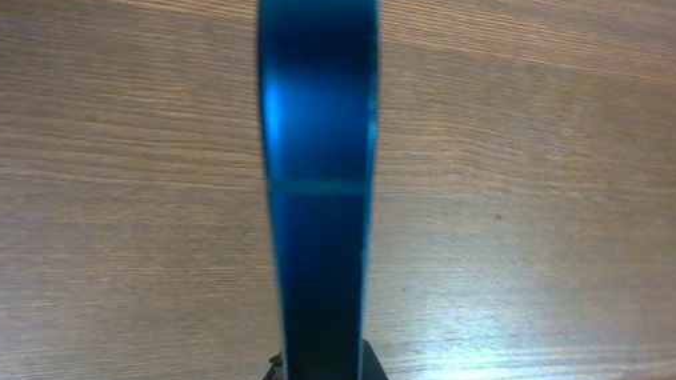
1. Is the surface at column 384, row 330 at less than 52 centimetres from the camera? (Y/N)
Y
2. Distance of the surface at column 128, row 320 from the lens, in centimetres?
27.3
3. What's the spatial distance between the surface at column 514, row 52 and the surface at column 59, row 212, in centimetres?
33.2
